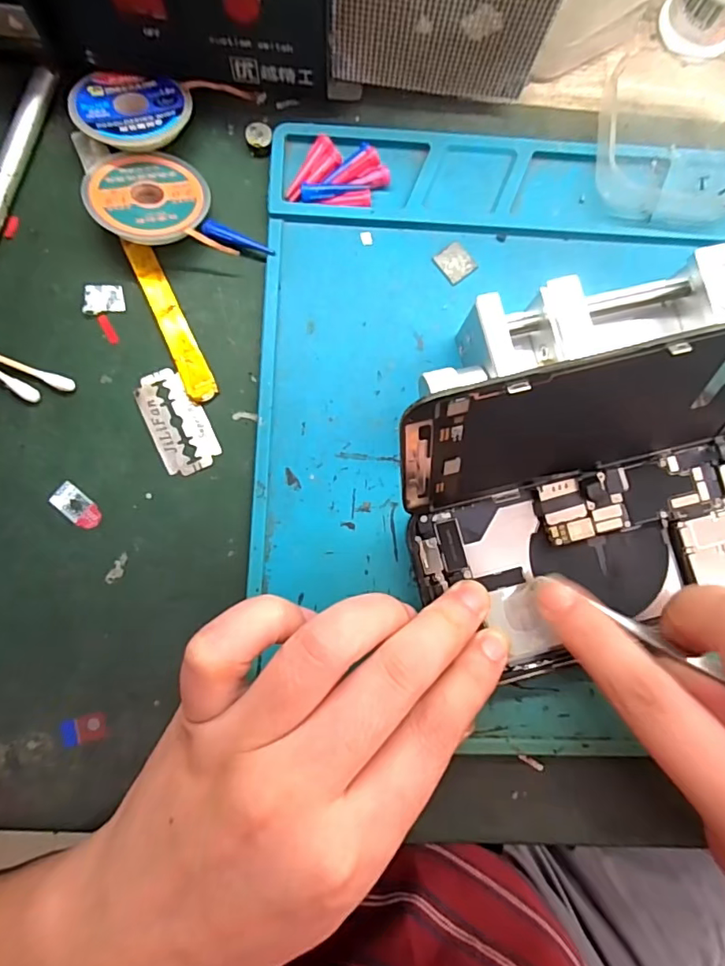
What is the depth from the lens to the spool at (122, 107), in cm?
20.2
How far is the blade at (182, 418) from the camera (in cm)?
20.3
